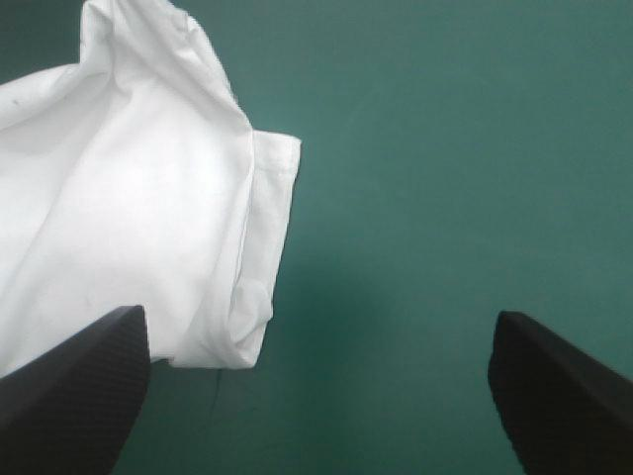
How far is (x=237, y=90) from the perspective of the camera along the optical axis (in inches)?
11.49

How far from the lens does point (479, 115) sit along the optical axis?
0.294 m

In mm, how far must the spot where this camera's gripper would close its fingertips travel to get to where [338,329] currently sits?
160

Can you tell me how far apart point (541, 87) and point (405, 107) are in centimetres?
8.3

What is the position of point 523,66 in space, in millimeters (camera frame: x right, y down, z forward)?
(125, -89, 298)

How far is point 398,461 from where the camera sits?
273mm

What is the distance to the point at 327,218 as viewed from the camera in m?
0.285

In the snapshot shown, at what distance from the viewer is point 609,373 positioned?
9.0cm

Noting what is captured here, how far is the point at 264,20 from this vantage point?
0.979 feet

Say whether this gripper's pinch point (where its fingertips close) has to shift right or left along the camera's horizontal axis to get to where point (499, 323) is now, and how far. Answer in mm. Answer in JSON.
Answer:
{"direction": "right", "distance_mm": 43}

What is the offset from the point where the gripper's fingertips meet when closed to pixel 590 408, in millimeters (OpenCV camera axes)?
(45, 0, -40)

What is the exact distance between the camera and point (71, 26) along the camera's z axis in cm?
29.3

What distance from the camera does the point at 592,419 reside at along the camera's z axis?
82 millimetres

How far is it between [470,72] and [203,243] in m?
0.187

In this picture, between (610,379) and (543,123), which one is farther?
(543,123)

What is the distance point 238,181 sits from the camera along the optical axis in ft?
0.898

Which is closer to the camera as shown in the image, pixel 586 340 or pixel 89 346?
pixel 89 346

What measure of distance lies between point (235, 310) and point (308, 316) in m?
0.041

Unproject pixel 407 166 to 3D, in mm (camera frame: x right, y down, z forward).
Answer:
(54, -28, 290)

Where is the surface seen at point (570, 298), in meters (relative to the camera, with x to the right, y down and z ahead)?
(0.146, 0.048, 0.283)

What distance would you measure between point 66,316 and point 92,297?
0.051ft

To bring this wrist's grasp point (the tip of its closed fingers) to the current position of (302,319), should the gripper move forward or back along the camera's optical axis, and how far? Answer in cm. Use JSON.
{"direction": "forward", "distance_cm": 15.6}

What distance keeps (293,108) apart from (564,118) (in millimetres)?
162

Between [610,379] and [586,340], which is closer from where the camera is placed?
[610,379]

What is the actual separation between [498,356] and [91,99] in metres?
0.253
